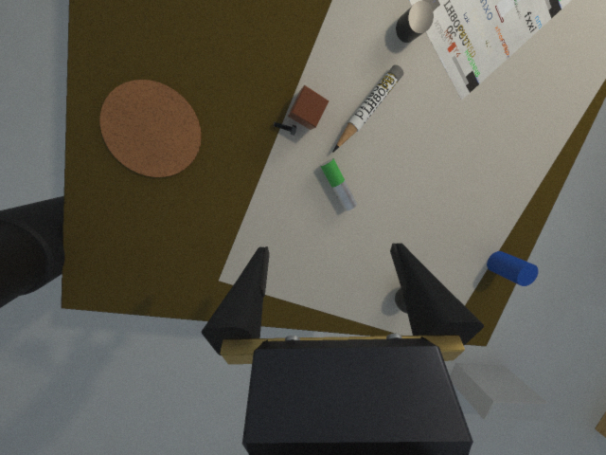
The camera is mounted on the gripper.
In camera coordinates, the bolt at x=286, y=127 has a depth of 29.1 cm.
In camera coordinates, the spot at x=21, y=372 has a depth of 94.3 cm.
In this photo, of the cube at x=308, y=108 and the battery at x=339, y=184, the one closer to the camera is the cube.
